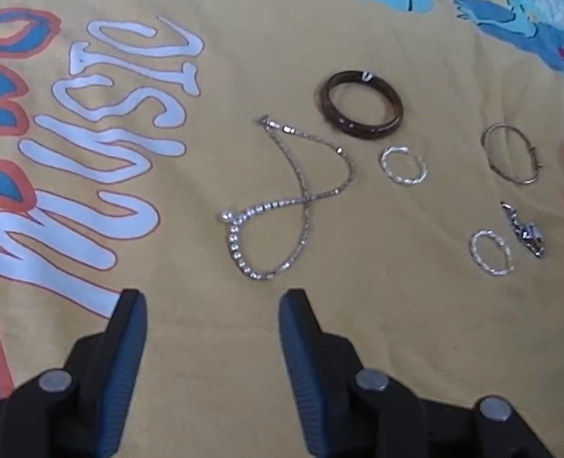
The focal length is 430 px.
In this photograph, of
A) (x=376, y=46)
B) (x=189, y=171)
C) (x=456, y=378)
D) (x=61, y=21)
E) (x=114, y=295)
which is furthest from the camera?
(x=376, y=46)

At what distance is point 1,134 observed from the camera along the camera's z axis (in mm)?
255

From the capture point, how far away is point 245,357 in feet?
0.715

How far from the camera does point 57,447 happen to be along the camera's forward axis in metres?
0.061

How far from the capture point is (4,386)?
0.575 feet

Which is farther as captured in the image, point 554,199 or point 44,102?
point 554,199

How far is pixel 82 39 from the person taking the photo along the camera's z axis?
0.329 metres

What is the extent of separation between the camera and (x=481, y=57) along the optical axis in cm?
44.3

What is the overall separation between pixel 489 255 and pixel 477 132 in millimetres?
135

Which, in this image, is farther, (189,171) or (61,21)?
(61,21)

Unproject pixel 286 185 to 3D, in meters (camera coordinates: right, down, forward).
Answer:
(0.003, -0.029, 0.288)

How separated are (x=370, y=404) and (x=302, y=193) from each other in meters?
0.219

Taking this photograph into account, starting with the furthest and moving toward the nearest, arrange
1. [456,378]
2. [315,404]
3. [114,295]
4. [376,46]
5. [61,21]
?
1. [376,46]
2. [61,21]
3. [456,378]
4. [114,295]
5. [315,404]

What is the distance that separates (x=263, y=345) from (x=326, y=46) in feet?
0.962

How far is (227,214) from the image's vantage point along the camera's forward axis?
0.866 feet

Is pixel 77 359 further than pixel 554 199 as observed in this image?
No

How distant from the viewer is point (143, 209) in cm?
25.1

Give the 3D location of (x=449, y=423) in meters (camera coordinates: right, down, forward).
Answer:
(0.036, 0.041, 0.078)

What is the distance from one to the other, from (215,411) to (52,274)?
0.117 metres

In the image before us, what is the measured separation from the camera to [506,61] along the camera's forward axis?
1.487ft

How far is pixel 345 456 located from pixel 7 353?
0.631 ft

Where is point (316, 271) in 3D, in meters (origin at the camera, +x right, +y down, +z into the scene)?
(0.021, 0.026, 0.257)

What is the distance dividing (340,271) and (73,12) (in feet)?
1.151
